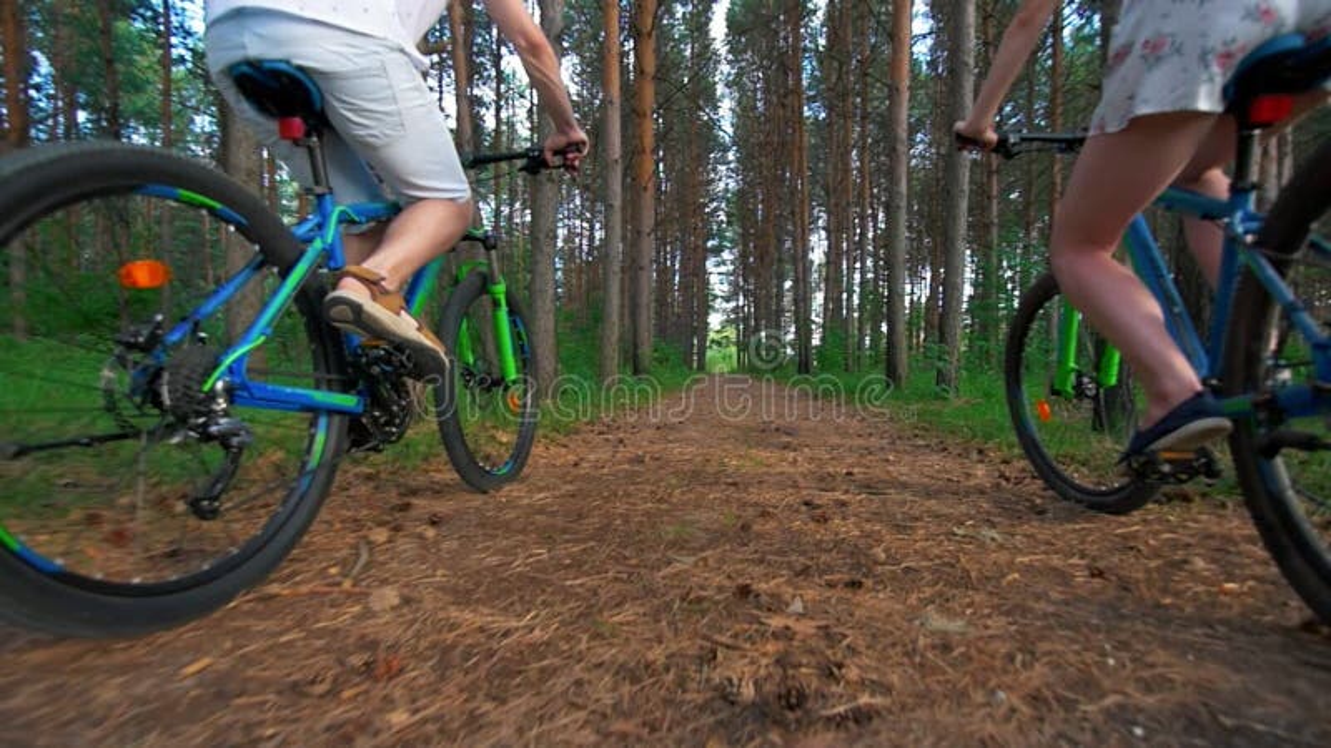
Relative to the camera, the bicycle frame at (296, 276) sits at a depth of 1.31 metres.
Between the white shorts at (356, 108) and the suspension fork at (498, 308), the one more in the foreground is the white shorts.
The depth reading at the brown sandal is 1.33 metres.
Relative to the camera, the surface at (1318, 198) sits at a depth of 1.09 metres.
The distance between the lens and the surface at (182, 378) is 1.13 metres.
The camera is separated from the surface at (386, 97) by 1.38 metres.
